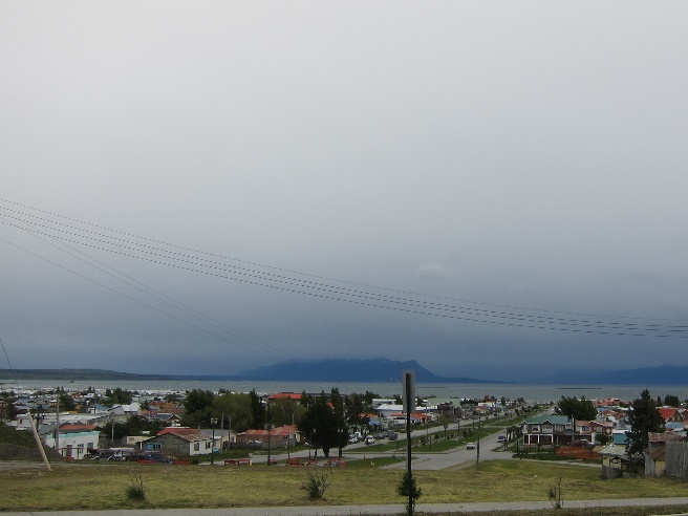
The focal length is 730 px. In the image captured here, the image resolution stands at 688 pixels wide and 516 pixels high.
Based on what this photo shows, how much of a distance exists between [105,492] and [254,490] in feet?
19.4

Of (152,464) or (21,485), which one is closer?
(21,485)

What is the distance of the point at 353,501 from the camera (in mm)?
24578

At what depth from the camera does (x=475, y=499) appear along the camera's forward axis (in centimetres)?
2658

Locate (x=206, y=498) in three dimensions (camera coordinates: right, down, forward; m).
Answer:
(-4.69, 8.18, 24.77)

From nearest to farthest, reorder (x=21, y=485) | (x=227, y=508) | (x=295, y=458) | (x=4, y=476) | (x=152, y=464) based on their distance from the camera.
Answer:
(x=227, y=508) → (x=21, y=485) → (x=4, y=476) → (x=152, y=464) → (x=295, y=458)

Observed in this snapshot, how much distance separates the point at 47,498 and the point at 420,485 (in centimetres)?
1696

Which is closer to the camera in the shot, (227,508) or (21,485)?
(227,508)

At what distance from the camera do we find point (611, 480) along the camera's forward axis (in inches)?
1598

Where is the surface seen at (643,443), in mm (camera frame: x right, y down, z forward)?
(25444, 15730, 61906)

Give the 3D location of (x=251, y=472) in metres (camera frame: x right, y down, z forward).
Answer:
(-5.34, 12.34, 41.91)

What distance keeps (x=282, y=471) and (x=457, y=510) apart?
23.1 meters

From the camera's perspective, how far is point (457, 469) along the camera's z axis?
5769cm

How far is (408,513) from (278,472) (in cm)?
2635

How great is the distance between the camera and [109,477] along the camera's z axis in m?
34.6

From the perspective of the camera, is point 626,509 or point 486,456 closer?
point 626,509

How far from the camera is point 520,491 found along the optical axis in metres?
31.6

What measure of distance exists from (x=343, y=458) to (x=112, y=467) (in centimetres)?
3393

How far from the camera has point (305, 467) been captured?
51844 mm

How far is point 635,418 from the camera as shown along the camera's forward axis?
71.1 meters

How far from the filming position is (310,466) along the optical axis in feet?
181

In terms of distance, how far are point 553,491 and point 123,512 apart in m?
16.4

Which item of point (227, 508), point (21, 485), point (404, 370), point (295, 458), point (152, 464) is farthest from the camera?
point (295, 458)
